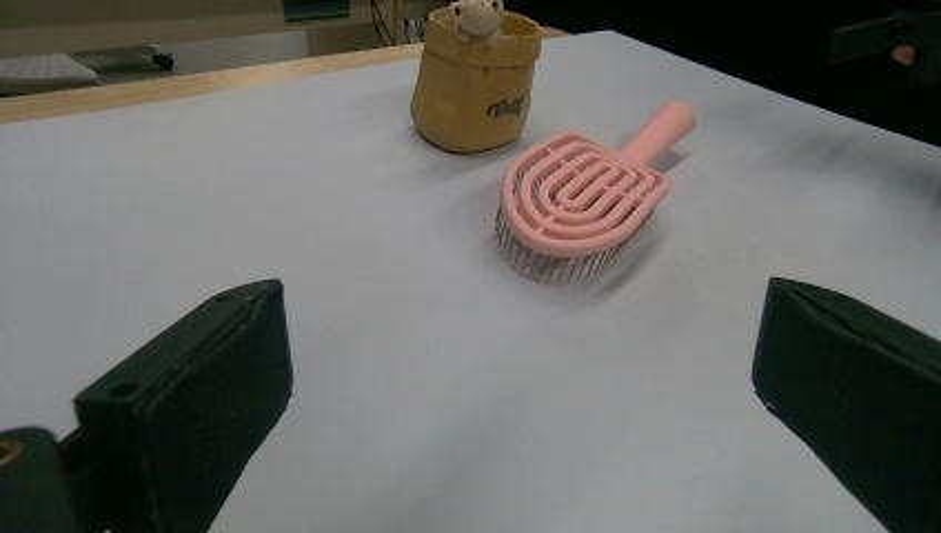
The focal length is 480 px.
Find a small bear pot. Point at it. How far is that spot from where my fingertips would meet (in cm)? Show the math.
Where the fingertips would meet: at (512, 298), depth: about 11.4 cm
Small bear pot: at (476, 72), depth: about 29.7 cm
Forward = object depth - fingertip depth = 29.7 - 11.4 = 18.3 cm
Right of the fingertips: about -0.7 cm
Down from the fingertips: about -12.8 cm
Distance = sqrt(forward^2 + right^2 + down^2) = sqrt(18.3^2 + (-0.7)^2 + (-12.8)^2) = 22.3 cm
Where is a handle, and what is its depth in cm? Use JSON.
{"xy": [671, 123], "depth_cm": 34.7}
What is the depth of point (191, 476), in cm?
6.1
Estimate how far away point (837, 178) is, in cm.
38.3
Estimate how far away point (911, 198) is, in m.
0.370
